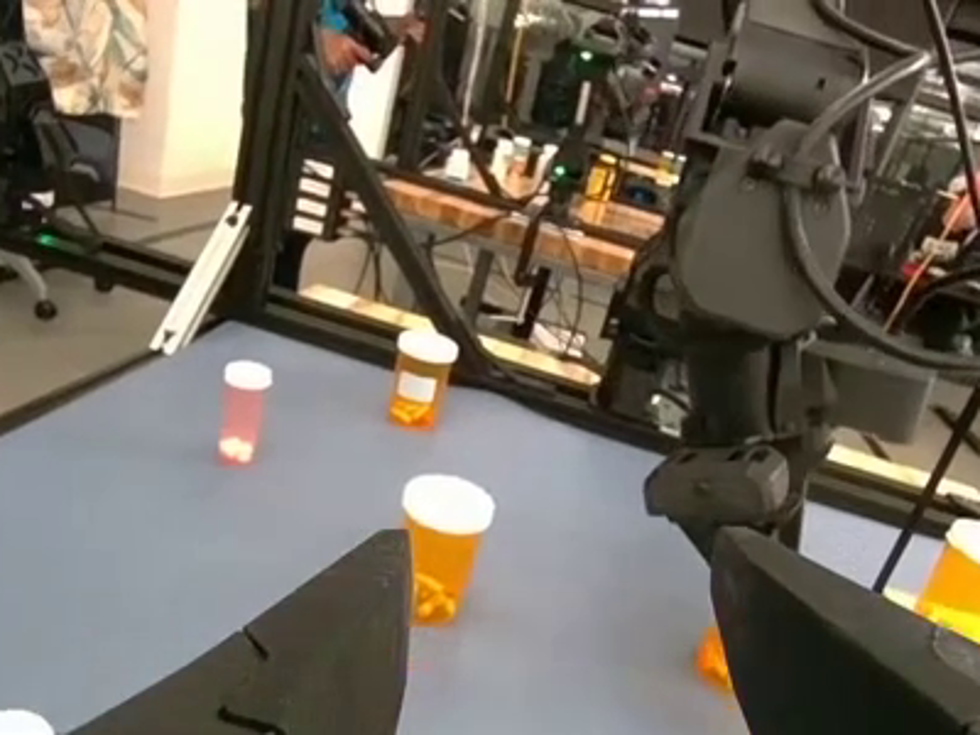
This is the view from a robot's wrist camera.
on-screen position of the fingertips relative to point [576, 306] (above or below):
below
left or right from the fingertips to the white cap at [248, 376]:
left
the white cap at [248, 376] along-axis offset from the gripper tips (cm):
36.9
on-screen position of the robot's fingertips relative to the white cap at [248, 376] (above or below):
below
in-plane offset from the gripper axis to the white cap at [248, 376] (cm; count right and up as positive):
[-16.9, -8.1]
